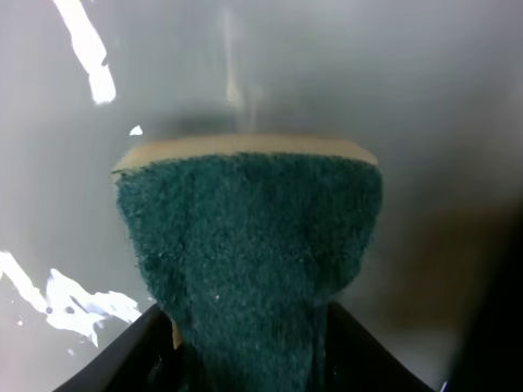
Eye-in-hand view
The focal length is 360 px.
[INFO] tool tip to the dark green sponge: 4 cm.
